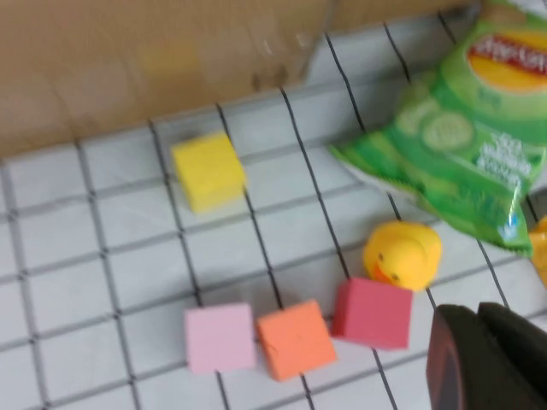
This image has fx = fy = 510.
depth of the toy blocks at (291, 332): 30.2 centimeters
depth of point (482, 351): 9.0 centimeters
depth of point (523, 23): 36.5 centimeters
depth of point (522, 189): 31.5 centimeters
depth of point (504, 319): 10.2 centimeters
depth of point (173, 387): 31.7 centimeters
